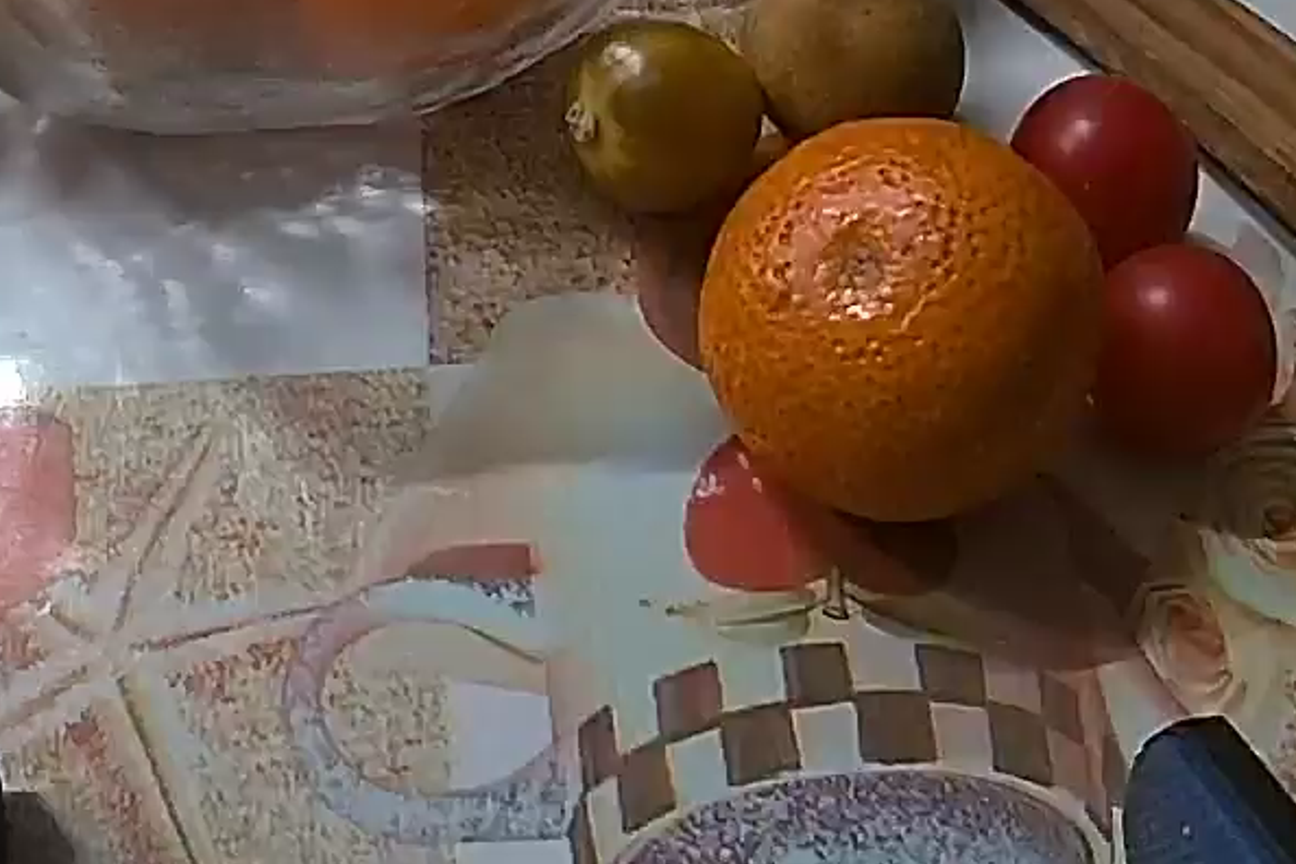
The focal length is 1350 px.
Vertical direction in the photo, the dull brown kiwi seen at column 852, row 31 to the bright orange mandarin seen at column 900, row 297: down.
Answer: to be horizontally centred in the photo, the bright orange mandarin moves left.
